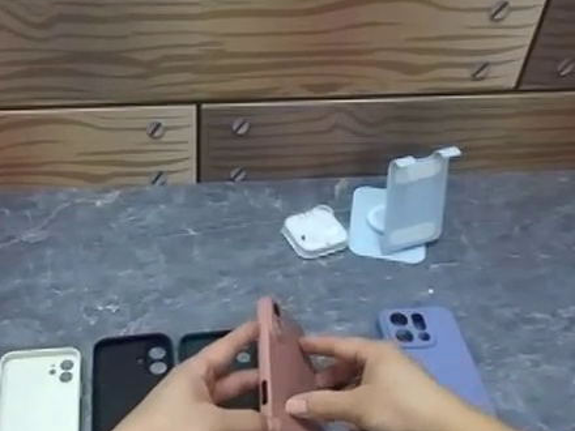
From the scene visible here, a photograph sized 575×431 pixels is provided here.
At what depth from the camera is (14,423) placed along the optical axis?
1.872 feet

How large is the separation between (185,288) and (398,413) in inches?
11.01

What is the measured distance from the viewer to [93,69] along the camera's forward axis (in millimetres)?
728

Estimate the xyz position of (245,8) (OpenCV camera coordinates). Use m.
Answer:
(-0.043, -0.199, 0.717)

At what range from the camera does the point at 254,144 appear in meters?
0.824

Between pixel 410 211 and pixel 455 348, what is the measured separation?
6.18 inches

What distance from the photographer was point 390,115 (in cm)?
83.5

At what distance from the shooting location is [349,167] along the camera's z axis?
2.869 ft

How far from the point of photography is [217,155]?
0.823 m

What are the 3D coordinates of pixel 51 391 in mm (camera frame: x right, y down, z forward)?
(-208, 155, 599)

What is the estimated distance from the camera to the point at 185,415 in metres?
0.483

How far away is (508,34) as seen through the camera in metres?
0.797

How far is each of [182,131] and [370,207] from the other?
0.754ft

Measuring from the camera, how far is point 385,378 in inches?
21.08

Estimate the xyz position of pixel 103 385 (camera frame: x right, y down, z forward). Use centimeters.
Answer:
(-16.4, 15.2, 61.0)
